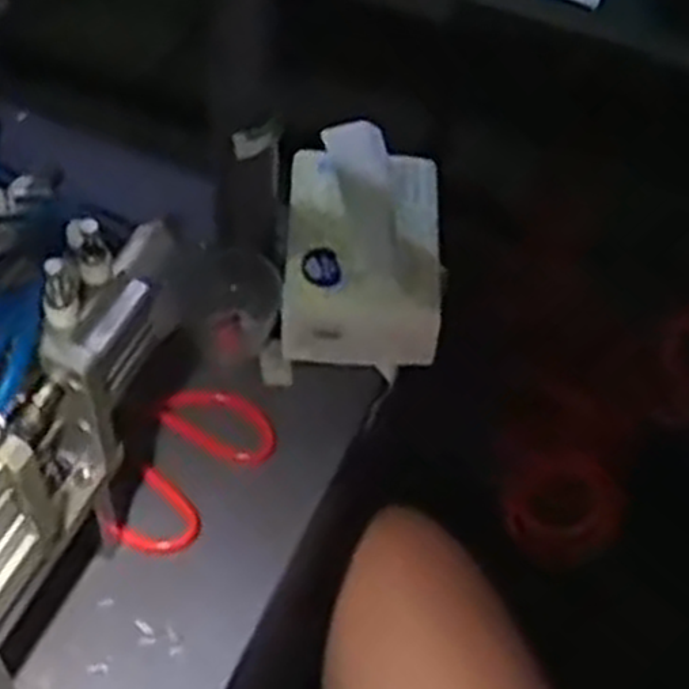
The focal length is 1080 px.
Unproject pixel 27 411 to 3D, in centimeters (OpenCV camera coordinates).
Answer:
(-13.6, 2.8, 46.4)

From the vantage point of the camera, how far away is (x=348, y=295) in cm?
62.2

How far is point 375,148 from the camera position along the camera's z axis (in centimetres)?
66.5

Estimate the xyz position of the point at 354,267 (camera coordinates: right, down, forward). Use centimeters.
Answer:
(0.5, -4.4, 61.1)

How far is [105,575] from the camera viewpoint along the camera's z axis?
57.1cm

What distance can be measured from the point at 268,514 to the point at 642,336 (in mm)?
806

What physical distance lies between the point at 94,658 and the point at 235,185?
0.883 ft

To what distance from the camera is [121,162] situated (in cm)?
71.9

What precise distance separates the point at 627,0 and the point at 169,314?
346mm

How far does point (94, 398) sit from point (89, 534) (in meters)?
0.105

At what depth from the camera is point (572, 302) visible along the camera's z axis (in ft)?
5.092

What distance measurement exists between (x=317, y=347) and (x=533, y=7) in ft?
0.814

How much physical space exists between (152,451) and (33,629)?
0.124m

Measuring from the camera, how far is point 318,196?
26.15 inches

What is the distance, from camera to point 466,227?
154.8cm

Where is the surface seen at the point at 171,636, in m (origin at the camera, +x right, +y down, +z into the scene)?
(-0.087, 0.147, 0.553)

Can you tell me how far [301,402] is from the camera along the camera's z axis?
65.3cm

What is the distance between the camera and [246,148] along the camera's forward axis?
0.595 meters
